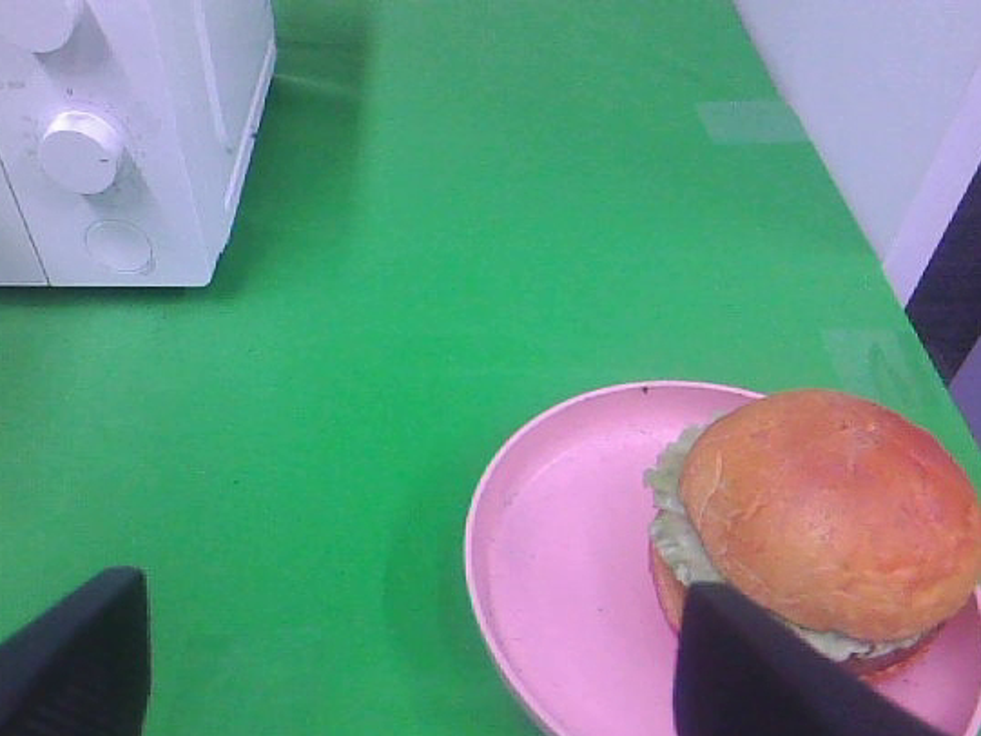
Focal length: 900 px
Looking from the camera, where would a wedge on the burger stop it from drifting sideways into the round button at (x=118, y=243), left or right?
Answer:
Left.
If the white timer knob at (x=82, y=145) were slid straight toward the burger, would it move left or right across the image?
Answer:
Right.
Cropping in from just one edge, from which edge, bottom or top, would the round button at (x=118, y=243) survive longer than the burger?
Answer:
Bottom.
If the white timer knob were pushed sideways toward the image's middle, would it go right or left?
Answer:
Right.
